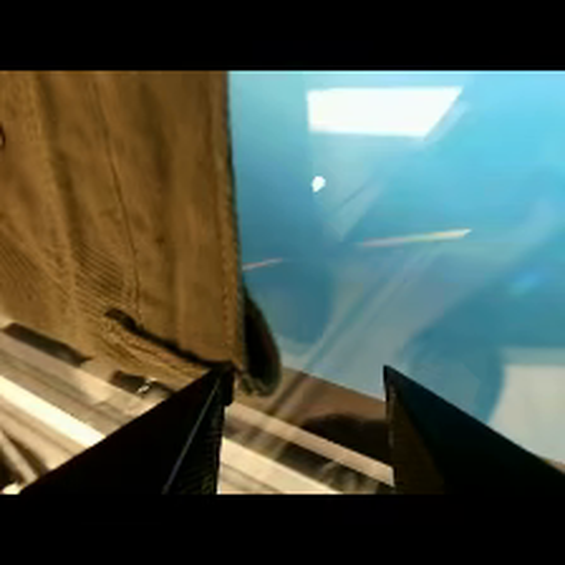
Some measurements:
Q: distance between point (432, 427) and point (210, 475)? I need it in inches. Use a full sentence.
The estimated distance from point (210, 475) to point (432, 427) is 2 in.

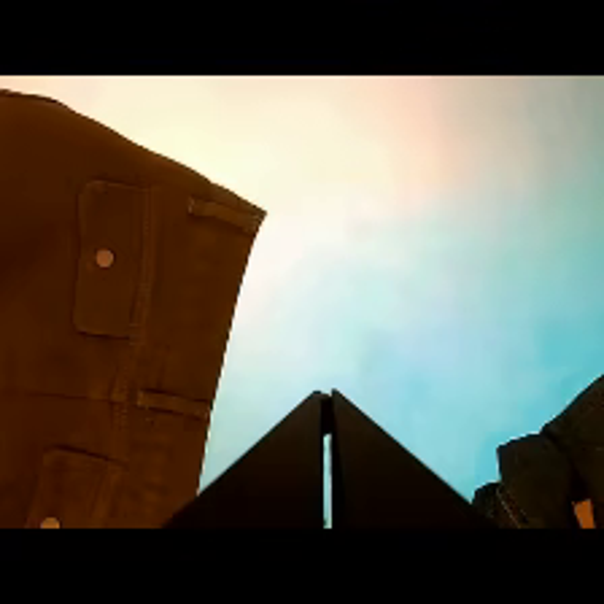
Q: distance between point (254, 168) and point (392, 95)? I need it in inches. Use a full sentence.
The estimated distance from point (392, 95) to point (254, 168) is 5 in.

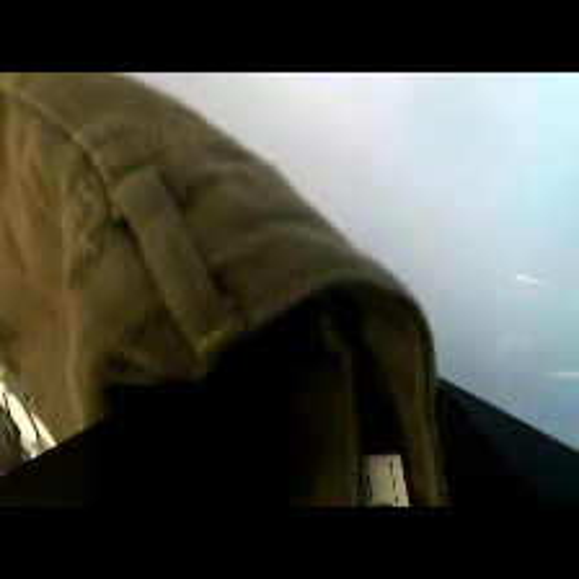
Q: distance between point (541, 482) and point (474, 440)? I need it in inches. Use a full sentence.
The estimated distance from point (474, 440) to point (541, 482) is 1 in.

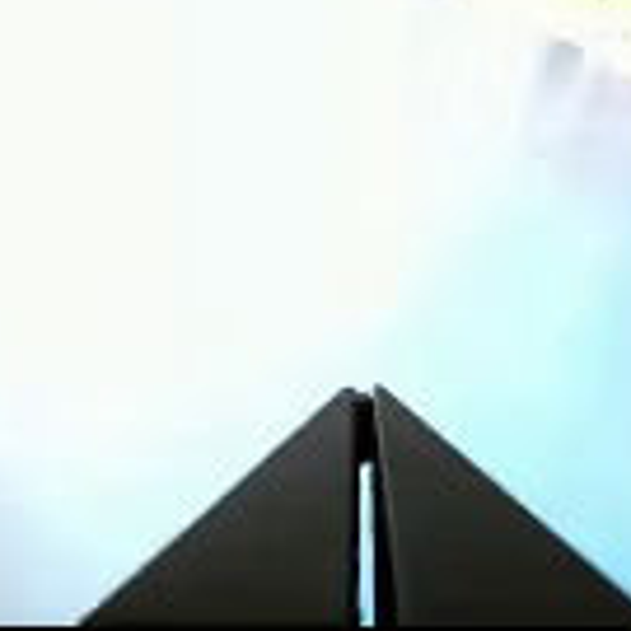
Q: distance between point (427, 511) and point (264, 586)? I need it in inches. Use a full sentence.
The estimated distance from point (264, 586) to point (427, 511) is 1 in.

